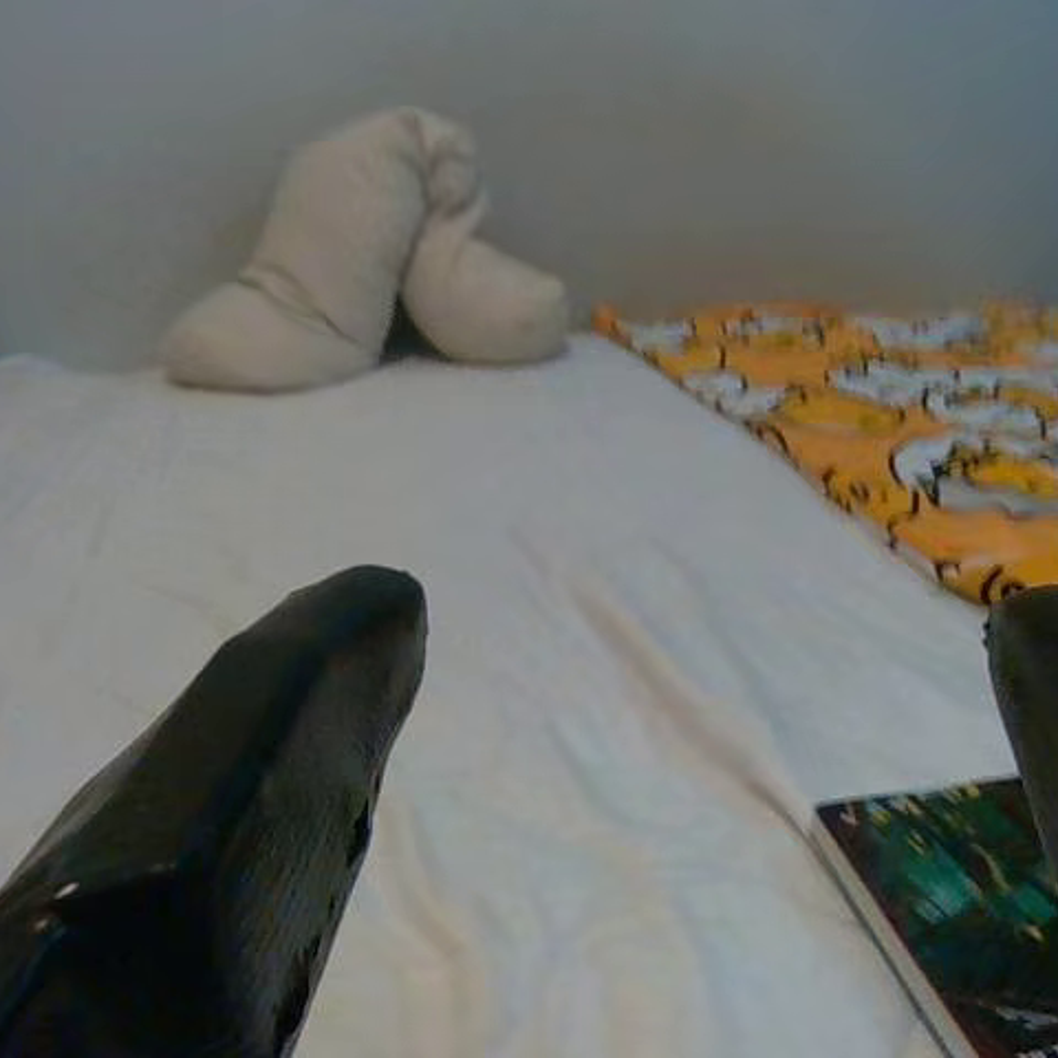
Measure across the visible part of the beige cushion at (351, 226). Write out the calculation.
Real size ≈ 26.9 cm
Edges: (340, 127), (369, 368)
Size in pixels = √((369 − 340)² + (368 − 127)²) = 243 px
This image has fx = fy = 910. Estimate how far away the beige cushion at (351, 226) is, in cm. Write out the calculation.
Depth = focal length × real size / size in pixels = 910 × 26.9 / 243 = 100.7 cm
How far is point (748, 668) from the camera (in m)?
0.498
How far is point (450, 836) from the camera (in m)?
0.375
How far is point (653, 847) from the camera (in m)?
0.373
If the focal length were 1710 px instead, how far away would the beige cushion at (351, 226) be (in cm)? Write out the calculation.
Depth = focal length × real size / size in pixels = 1710 × 26.9 / 243 = 189.3 cm
